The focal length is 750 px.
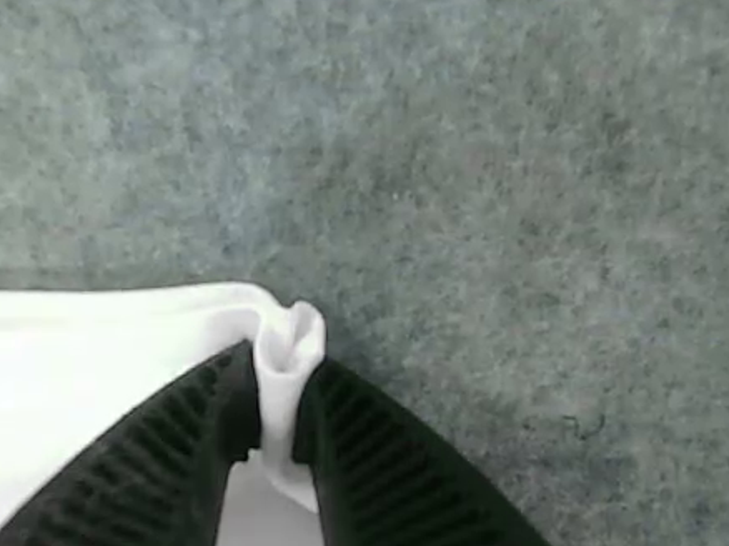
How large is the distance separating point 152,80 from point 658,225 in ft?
0.252

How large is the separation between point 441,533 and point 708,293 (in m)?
0.060

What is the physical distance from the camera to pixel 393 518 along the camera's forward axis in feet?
0.292

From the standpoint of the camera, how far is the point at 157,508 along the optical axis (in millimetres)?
87

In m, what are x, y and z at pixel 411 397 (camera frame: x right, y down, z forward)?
(0.008, 0.020, 0.121)

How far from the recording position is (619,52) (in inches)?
4.24

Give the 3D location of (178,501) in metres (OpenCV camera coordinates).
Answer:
(-0.022, 0.027, 0.089)

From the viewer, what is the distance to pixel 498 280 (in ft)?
0.382

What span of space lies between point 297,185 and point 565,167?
39 mm

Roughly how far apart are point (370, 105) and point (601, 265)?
43 millimetres

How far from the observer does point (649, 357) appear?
122 millimetres

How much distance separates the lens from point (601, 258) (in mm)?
116

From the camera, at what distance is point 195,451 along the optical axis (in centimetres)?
9.6

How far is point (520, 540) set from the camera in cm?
8.6

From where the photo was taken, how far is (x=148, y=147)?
0.350 feet

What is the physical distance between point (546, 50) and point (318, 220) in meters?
0.040

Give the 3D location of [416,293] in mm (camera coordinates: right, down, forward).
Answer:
(8, 3, 116)

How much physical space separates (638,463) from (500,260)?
0.043m
